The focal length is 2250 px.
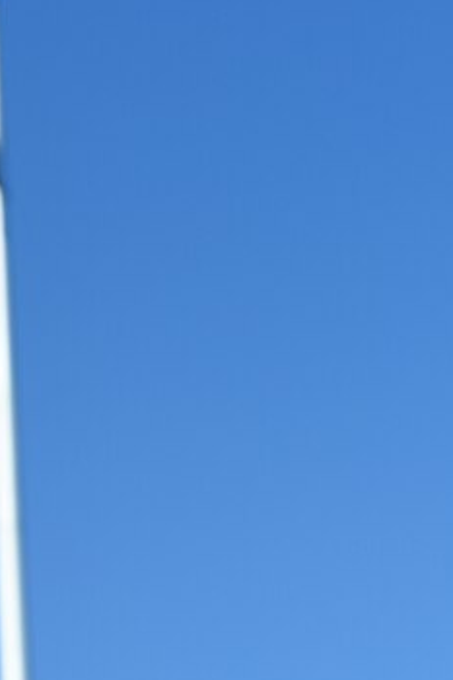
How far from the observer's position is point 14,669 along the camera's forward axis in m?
19.1

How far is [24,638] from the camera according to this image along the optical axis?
758 inches

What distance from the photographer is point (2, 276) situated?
842 inches

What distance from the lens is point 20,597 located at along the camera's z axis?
1959cm
